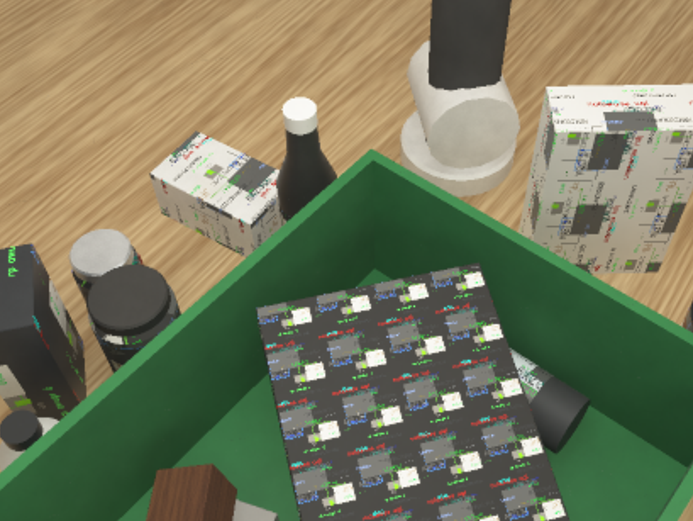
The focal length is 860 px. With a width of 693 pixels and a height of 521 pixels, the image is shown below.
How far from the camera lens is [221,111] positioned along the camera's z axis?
1116 mm

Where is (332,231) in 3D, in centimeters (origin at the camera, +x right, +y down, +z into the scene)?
(-1.3, -2.7, 82.6)

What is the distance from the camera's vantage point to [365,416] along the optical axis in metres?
0.683

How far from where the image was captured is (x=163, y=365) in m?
0.711

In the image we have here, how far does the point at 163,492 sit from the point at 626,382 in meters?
0.413

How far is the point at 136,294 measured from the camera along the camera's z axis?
77.4 cm

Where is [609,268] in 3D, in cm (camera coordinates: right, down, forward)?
(28.7, 0.9, 92.7)

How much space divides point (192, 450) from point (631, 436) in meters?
0.418

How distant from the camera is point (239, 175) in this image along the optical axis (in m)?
0.952

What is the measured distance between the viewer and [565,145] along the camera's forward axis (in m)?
0.782

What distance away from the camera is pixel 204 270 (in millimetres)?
957

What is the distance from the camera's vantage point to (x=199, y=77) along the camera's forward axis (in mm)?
1158

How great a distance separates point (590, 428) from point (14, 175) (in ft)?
2.370

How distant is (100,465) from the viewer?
71.3 centimetres

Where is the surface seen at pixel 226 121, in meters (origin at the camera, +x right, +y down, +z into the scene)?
(-0.151, -0.175, 1.104)
